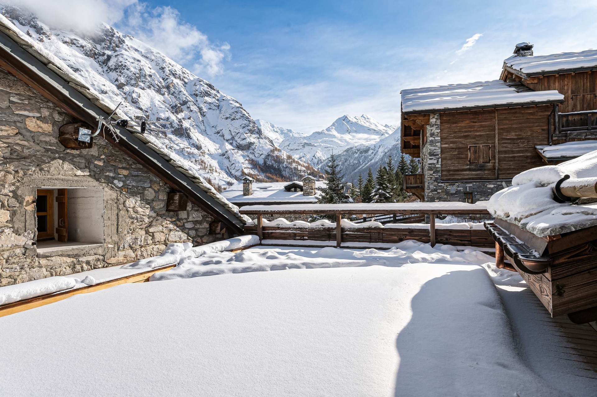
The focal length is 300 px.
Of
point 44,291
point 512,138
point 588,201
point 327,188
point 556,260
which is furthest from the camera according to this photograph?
point 327,188

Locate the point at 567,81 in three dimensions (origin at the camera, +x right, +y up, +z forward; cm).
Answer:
(1379, 599, 1523)

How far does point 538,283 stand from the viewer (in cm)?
245

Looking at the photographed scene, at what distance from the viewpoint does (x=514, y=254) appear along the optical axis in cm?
216

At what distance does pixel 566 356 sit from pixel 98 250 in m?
5.98

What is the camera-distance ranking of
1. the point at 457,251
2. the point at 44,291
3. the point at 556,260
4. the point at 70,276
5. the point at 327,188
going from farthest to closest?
the point at 327,188 > the point at 457,251 > the point at 70,276 > the point at 44,291 > the point at 556,260

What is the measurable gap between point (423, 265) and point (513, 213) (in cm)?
223

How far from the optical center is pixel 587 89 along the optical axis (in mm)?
15055

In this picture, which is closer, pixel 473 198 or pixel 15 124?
pixel 15 124

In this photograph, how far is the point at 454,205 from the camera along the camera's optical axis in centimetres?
614

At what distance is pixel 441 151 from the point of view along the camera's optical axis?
50.0ft

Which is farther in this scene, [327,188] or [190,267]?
[327,188]

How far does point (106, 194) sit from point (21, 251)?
1.37m

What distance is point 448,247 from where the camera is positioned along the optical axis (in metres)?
6.02

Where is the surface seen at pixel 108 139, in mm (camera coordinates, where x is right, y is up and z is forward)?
(-3190, 982, 4984)

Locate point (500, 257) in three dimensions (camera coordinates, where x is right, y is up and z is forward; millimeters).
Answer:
(2648, -769, 3902)

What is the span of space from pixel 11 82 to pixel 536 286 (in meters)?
6.48

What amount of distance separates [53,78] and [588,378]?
6.60 metres

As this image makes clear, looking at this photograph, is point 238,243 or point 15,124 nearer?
point 15,124

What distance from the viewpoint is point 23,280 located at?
4051 mm

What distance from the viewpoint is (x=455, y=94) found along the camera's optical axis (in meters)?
15.5

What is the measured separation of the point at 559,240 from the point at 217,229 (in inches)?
244

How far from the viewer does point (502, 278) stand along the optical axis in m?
4.35
